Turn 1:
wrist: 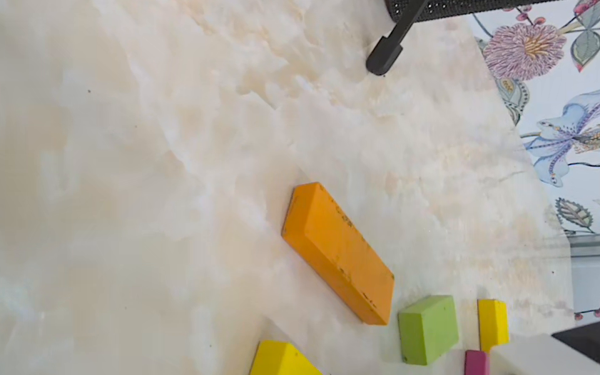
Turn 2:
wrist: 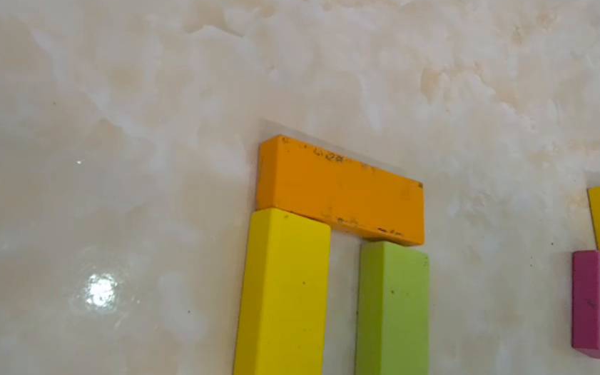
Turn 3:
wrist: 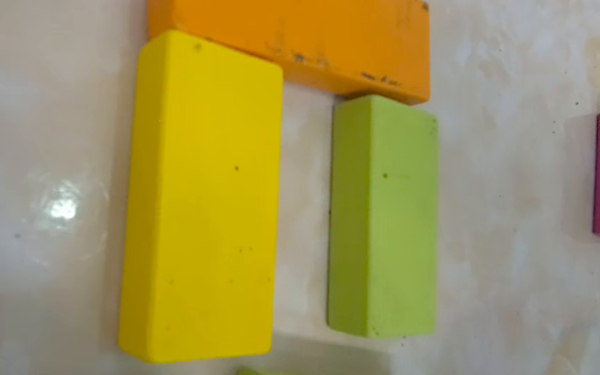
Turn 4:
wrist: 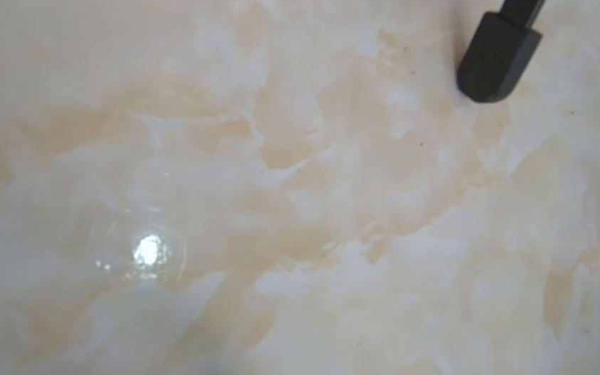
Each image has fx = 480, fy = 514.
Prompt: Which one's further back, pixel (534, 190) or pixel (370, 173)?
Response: Pixel (534, 190)

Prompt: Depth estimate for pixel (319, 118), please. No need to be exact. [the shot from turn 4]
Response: 12 cm

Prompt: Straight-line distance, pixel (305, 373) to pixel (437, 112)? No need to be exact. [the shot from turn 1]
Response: 28 cm

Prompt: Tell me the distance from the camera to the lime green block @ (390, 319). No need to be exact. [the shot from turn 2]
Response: 21 cm

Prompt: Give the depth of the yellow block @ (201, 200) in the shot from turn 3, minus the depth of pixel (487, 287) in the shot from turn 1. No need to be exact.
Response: -38 cm

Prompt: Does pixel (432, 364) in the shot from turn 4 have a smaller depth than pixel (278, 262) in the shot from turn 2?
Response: Yes

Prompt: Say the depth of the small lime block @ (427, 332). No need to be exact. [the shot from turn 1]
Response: 30 cm

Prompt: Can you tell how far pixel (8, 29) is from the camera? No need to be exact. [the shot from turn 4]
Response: 8 cm

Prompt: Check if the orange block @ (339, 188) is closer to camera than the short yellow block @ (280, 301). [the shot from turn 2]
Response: No

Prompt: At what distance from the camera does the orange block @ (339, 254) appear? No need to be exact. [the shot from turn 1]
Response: 23 cm

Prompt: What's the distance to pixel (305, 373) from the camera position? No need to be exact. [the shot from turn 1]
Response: 19 cm

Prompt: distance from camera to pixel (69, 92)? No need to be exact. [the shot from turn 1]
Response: 14 cm

